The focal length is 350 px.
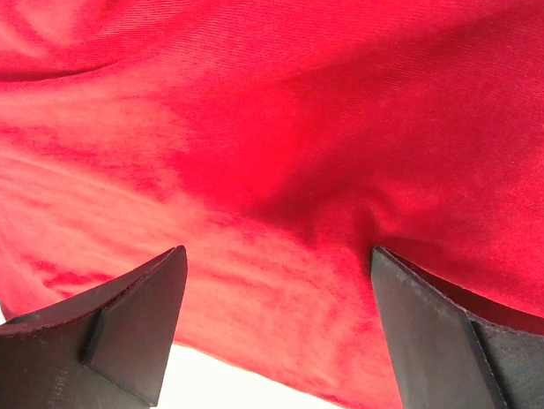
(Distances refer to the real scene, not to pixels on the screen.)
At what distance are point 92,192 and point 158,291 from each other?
12.2 centimetres

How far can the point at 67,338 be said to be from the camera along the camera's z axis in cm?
6.5

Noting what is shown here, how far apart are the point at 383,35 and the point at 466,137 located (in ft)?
0.135

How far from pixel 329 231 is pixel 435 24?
0.088m

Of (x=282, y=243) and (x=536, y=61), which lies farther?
(x=282, y=243)

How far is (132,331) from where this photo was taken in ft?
0.306

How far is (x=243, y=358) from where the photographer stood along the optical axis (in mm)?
267

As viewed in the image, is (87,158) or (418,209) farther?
(87,158)

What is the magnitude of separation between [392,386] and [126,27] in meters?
0.240

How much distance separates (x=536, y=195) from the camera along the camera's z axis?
0.111m

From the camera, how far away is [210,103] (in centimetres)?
13.8

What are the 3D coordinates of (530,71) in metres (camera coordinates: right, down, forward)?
(0.070, -0.036, 0.091)

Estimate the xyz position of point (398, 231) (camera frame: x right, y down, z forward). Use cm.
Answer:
(5.2, 1.1, 14.0)

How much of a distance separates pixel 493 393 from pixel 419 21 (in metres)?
0.093

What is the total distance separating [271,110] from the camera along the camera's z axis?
0.426 ft

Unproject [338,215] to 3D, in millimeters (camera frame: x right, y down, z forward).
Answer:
(28, 5, 146)

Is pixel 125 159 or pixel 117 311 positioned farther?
pixel 125 159

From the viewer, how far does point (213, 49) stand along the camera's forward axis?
12.4 centimetres

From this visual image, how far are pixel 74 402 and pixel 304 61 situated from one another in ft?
0.362

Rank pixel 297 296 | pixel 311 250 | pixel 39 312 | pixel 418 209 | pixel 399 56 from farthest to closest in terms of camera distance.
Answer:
pixel 297 296
pixel 311 250
pixel 418 209
pixel 399 56
pixel 39 312

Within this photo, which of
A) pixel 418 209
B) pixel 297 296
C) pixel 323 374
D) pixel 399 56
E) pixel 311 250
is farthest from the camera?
pixel 323 374

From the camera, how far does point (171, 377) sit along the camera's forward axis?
357 millimetres

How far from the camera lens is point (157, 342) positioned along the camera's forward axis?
0.365ft
